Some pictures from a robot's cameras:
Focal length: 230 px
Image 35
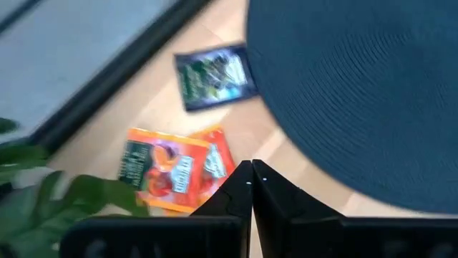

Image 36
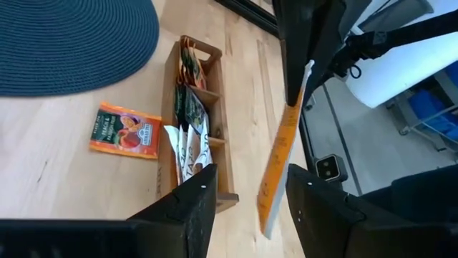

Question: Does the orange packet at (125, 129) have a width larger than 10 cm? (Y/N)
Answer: N

